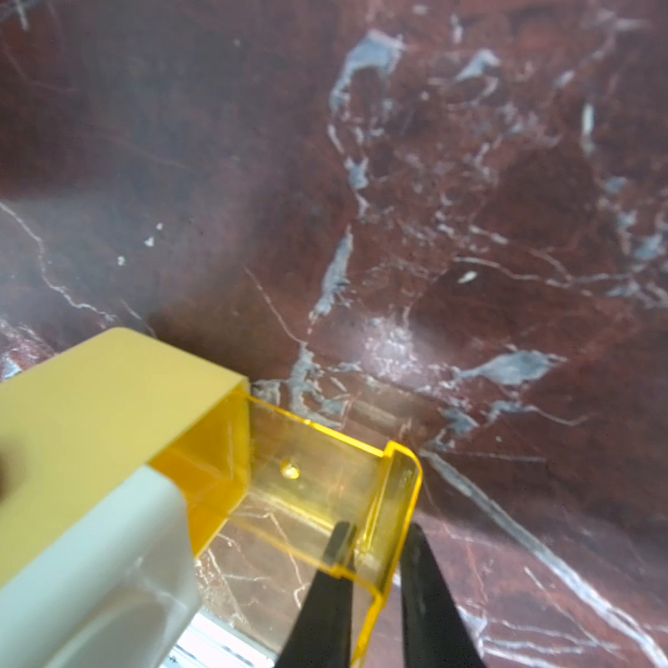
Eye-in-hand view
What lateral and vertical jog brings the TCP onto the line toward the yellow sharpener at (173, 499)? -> Left 4.1 centimetres, up 2.5 centimetres.
